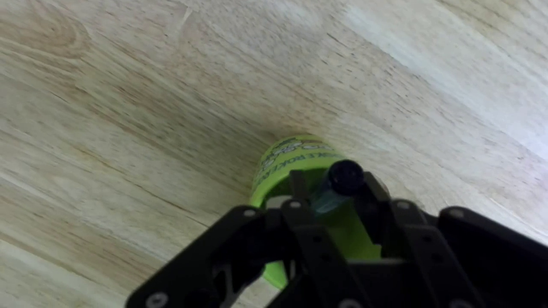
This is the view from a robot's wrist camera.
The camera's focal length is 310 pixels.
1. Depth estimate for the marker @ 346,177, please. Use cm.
15.8 centimetres
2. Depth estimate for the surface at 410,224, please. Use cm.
11.1 centimetres
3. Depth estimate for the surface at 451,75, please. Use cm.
25.5 centimetres
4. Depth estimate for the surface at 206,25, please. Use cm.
24.0 centimetres
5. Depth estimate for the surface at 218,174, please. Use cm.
27.0 centimetres
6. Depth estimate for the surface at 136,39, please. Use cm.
24.1 centimetres
